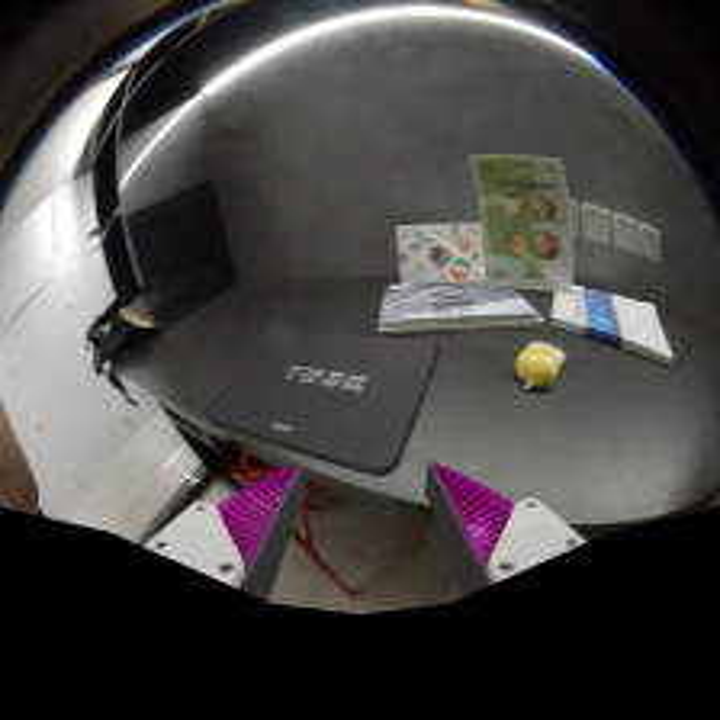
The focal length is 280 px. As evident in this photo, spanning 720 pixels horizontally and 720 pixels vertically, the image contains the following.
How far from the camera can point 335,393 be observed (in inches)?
14.51

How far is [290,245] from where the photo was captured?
859 mm

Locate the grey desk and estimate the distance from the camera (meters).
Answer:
(483,403), 0.314 meters

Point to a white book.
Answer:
[612, 319]

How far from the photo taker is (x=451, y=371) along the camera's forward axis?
1.233ft

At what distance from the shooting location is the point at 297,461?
29.1 centimetres

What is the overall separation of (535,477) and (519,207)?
53.0 centimetres

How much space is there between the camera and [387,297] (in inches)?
23.91

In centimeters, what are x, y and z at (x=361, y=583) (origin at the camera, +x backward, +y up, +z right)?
(-89.4, -94.2, 0.4)

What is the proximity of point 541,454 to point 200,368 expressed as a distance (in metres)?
0.583

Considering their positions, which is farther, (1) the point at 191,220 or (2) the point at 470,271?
(1) the point at 191,220

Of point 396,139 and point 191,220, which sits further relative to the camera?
point 191,220

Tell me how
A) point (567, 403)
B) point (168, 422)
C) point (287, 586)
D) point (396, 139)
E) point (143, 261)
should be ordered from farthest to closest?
point (168, 422) > point (287, 586) > point (143, 261) > point (396, 139) > point (567, 403)

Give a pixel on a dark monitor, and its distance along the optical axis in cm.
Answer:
(168, 233), 72.3 cm

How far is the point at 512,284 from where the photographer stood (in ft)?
1.854

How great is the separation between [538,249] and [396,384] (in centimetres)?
45.7

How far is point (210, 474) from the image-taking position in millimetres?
1456

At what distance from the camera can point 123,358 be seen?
2.196 ft

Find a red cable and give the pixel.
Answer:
(310,548)

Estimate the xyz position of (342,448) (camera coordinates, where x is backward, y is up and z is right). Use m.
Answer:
(-0.288, -0.095, -0.019)

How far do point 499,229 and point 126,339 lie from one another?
44.40 inches
